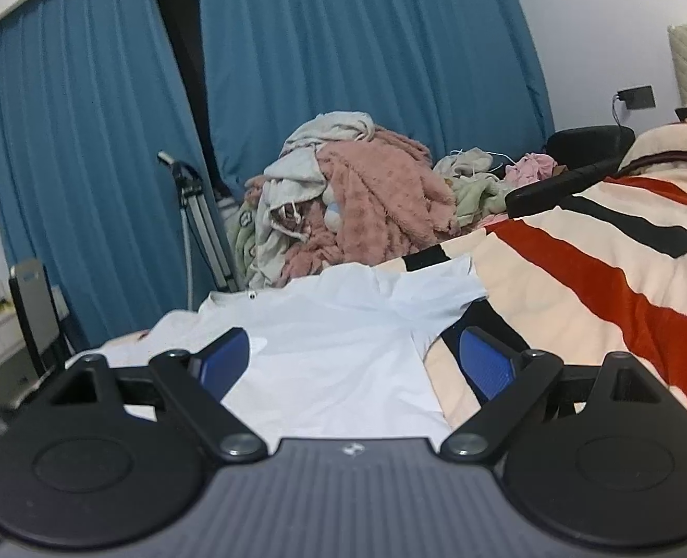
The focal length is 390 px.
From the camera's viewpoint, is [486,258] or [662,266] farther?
[486,258]

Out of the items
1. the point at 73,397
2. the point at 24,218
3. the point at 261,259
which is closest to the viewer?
the point at 73,397

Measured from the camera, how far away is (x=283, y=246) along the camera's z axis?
1363 mm

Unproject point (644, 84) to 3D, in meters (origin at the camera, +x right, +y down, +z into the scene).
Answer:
(1.177, -0.725, 1.024)

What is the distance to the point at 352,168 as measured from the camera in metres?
1.212

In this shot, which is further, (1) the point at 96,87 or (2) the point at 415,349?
(1) the point at 96,87

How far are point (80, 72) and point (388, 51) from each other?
1570 millimetres

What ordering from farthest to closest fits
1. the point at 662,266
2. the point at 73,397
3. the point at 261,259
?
the point at 261,259, the point at 662,266, the point at 73,397

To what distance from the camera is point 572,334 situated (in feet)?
1.350

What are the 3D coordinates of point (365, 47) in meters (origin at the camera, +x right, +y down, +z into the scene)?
(0.098, -1.076, 1.575)

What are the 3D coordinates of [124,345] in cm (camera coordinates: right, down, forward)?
(-47.1, 15.4, 73.5)

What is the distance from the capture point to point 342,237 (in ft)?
4.153

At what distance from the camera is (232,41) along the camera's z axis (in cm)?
148.6

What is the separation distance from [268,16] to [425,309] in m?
1.610

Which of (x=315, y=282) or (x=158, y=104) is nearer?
(x=315, y=282)

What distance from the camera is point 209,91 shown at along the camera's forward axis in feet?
5.055

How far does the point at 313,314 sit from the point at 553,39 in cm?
180.9

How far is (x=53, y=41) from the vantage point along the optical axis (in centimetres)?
132.2

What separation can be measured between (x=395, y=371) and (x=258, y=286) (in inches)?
39.29

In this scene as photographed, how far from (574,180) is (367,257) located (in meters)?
0.738

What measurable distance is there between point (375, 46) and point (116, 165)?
4.448ft

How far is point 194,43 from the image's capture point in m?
1.527

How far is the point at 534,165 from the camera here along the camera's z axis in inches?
56.09
